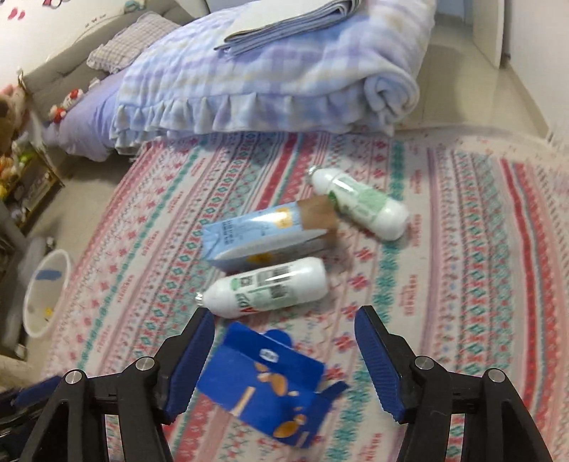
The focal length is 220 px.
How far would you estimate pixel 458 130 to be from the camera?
0.281 m

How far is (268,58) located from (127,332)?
0.384 m

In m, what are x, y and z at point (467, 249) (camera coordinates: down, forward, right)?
(0.015, 0.212, 0.202)

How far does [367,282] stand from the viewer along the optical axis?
0.731 feet

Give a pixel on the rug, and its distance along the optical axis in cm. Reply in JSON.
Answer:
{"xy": [462, 248], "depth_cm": 21.4}

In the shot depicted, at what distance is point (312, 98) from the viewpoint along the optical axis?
0.862ft

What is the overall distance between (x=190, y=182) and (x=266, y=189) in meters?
0.129

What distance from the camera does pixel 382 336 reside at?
0.277ft

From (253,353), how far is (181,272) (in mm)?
147

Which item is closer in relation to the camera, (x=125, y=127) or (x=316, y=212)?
(x=316, y=212)

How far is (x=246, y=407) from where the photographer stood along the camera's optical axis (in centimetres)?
15.6

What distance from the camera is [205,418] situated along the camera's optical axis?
168 mm

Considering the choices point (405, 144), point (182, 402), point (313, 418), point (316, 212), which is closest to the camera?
point (182, 402)

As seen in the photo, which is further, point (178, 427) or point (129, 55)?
point (129, 55)

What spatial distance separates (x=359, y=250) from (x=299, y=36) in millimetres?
267

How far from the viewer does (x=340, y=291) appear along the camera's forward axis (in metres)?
0.224

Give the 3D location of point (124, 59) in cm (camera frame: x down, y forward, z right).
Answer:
(-89.5, 77.5, -80.8)

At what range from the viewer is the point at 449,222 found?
23.7cm
